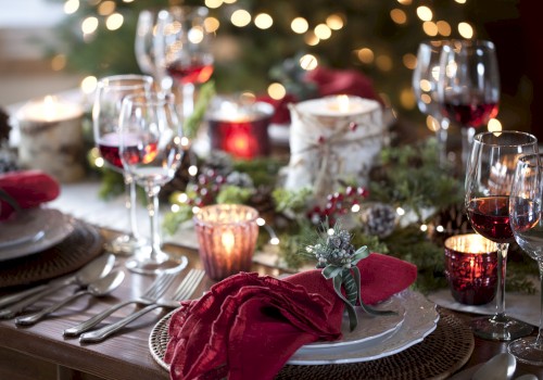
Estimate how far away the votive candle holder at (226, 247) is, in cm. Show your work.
Edge pixels: (222, 204), (222, 279)
Real size ≈ 8.3 cm
Size in the image = 279 - 204 = 75 px
Focal length ≈ 1180 px
Depth = focal length × real size / size in the image = 1180 × 8.3 / 75 = 130.6 cm
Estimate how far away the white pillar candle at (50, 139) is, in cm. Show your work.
Edge pixels: (59, 98), (60, 182)
Real size ≈ 12.2 cm
Size in the image = √((60 - 59)² + (182 - 98)²) = 84 px
Depth = focal length × real size / size in the image = 1180 × 12.2 / 84 = 171.4 cm
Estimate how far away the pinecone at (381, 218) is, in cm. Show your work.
Edge pixels: (362, 220), (397, 220)
Real size ≈ 4.1 cm
Size in the image = 397 - 362 = 35 px
Depth = focal length × real size / size in the image = 1180 × 4.1 / 35 = 138.2 cm
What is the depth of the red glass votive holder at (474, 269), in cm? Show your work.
Edge pixels: (470, 233), (470, 305)
Real size ≈ 7.4 cm
Size in the image = 305 - 233 = 72 px
Depth = focal length × real size / size in the image = 1180 × 7.4 / 72 = 121.3 cm
